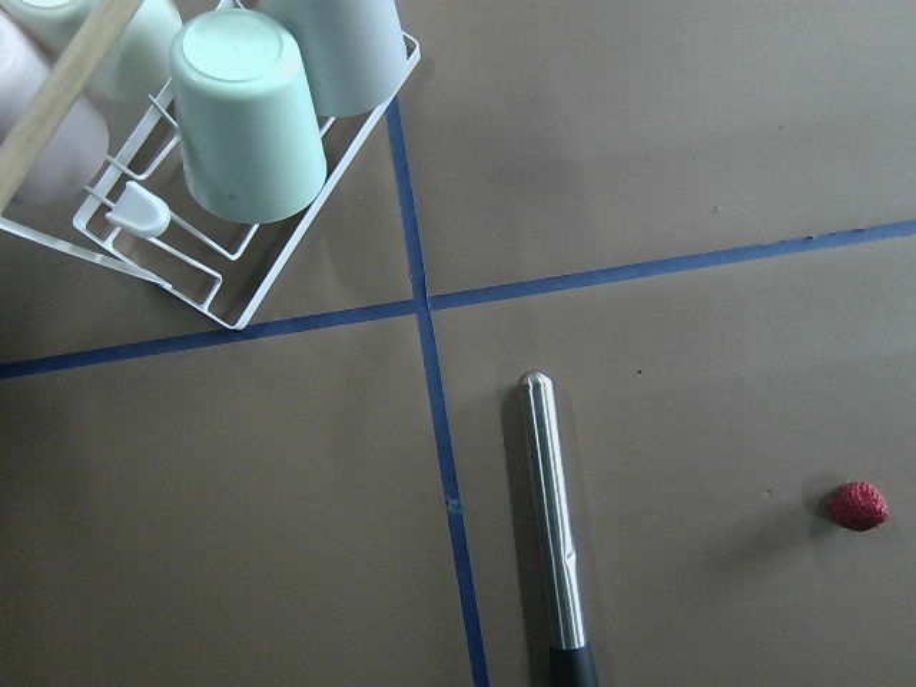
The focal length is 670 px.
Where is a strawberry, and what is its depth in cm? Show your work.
Position in the image: (856, 504)
Opposite edges: (859, 483), (859, 530)
Apparent span = 530 - 483 = 47 px
Real span ≈ 2.9 cm
Distance from the camera = focal length * real span / apparent span = 670 * 2.9 / 47 = 41.3 cm
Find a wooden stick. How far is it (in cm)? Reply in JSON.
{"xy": [75, 67], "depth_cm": 28.9}
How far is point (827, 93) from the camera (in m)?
0.449
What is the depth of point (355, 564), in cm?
43.2
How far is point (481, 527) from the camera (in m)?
0.433
